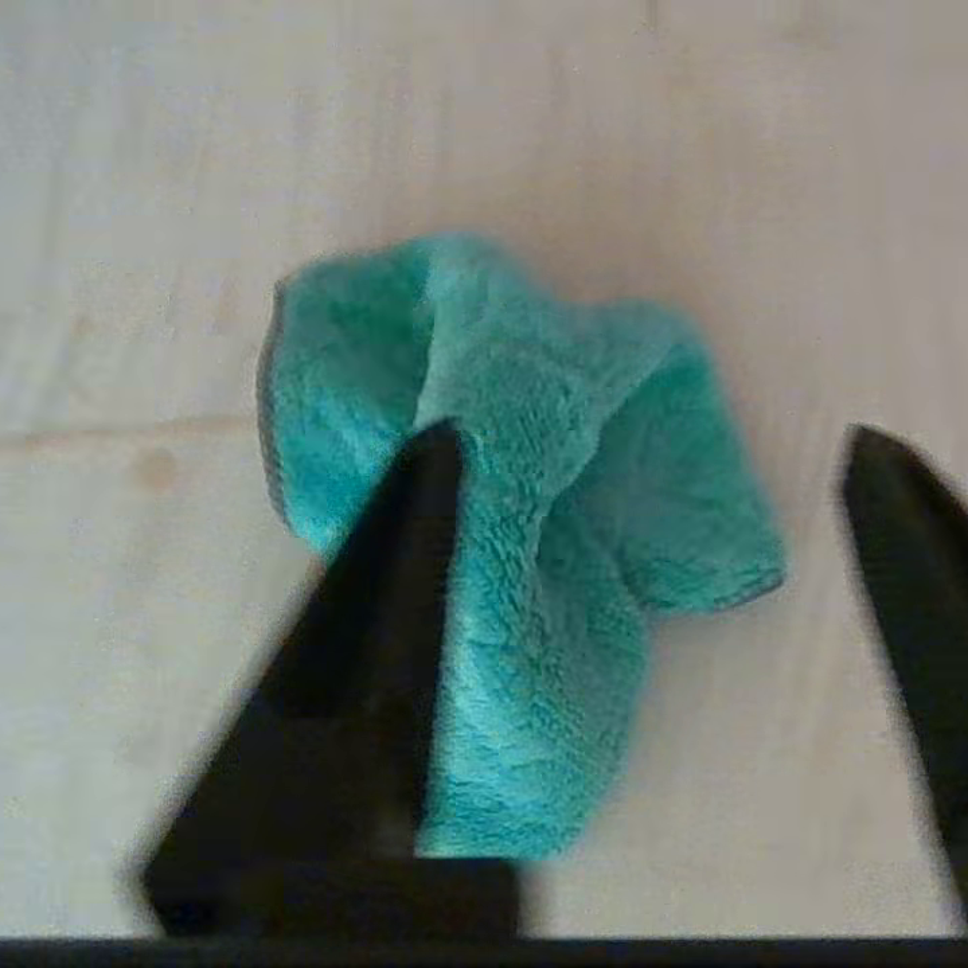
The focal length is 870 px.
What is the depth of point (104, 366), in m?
0.276
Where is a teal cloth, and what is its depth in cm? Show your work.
Location: (617, 529)
Edges: (414, 240), (624, 751)
Span in pixels = √((624 − 414)² + (751 − 240)²) = 552 px
Real span ≈ 15.7 cm
Depth = focal length × real span ÷ span in pixels = 870 × 15.7 ÷ 552 = 24.7 cm
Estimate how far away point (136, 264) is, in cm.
28.5
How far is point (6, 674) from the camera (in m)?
0.254
